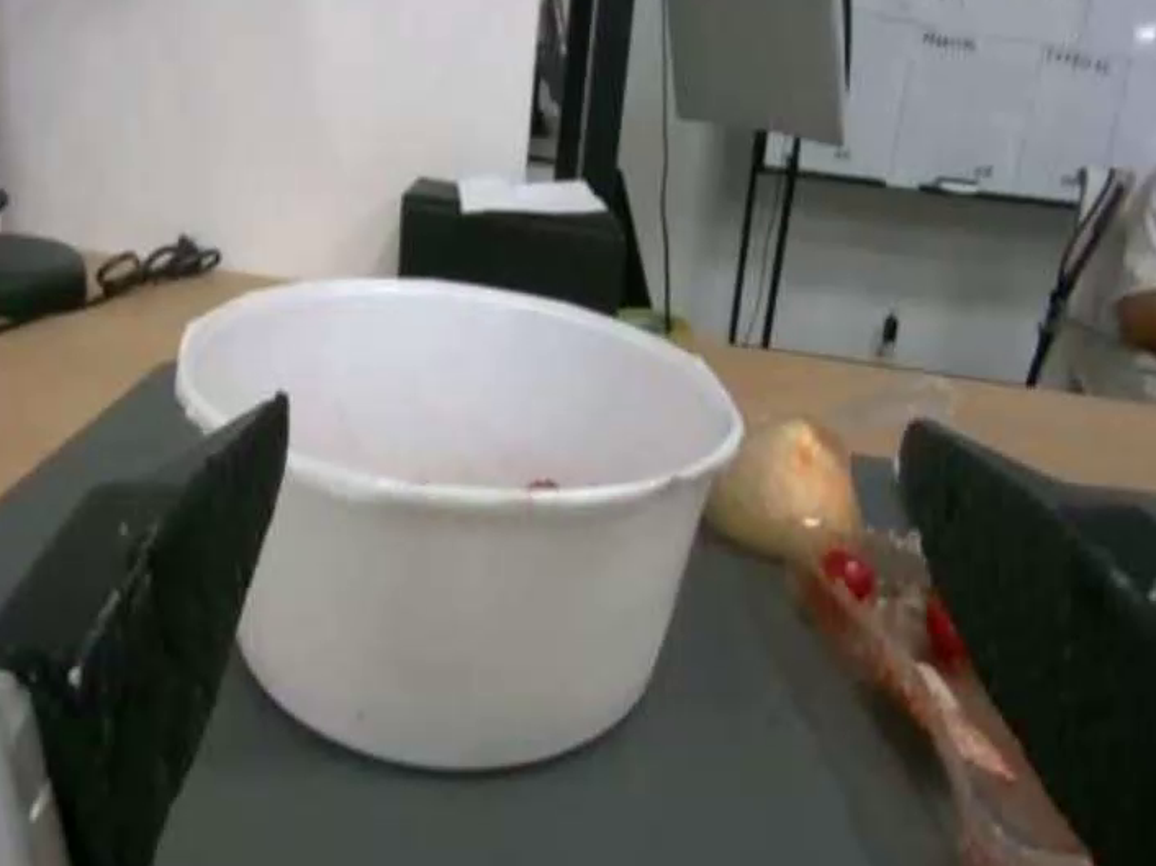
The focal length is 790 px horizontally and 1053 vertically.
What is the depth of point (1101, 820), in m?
0.080
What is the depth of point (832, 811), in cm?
27.6
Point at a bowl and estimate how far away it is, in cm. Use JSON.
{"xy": [465, 509], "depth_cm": 22.0}
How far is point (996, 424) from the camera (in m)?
0.703
